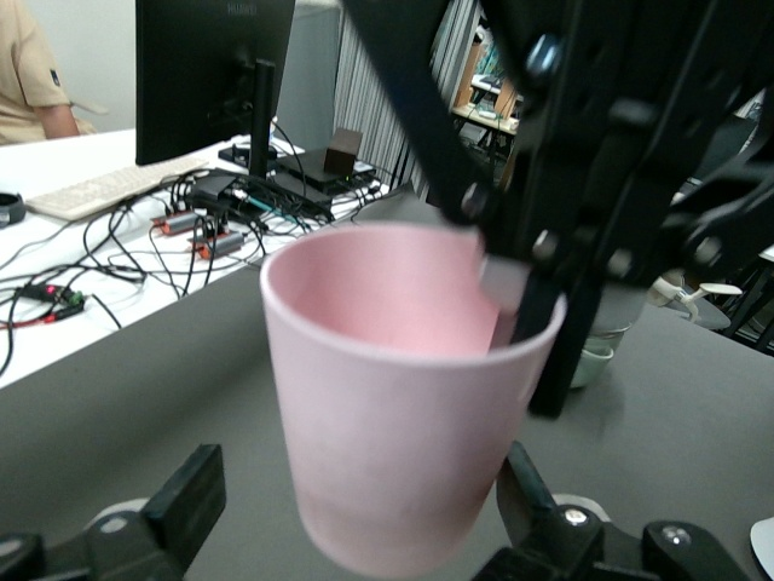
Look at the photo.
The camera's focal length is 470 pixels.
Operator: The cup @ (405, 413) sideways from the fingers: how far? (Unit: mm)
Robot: Right: 14 millimetres
